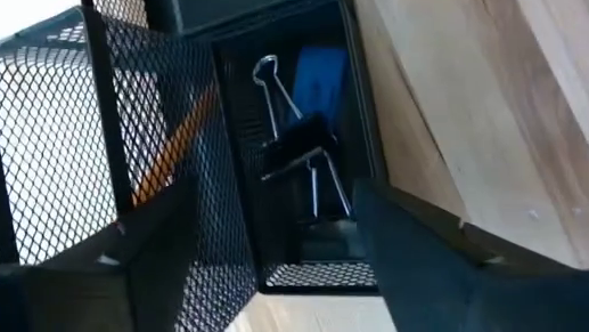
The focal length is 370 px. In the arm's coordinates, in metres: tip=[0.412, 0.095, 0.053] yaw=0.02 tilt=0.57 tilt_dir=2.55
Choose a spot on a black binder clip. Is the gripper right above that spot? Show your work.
Black binder clip: pixel (295, 144)
Going straight down, the gripper lands at: (335, 169)
Gap right in the image ~ -0.017 m
Gap up in the image ~ 0.010 m
Image right, in the arm's axes = (cos(yaw), sin(yaw)) = (cos(0.02), sin(0.02)) = (1.000, 0.020)
Image up, in the arm's axes = (-sin(yaw), cos(yaw)) = (-0.020, 1.000)
Move = gap right * image right + gap up * image up = -0.017 * (1.000, 0.020) + 0.010 * (-0.020, 1.000) = (-0.017, 0.010) m
Target = tip + move = (0.412, 0.095) + (-0.017, 0.010) = (0.395, 0.105) m
Length of the move = sqrt((-0.017)**2 + 0.010**2) = 0.01972 m
Lined up (within 0.02 m)? 0.01972 < 0.02, so yes
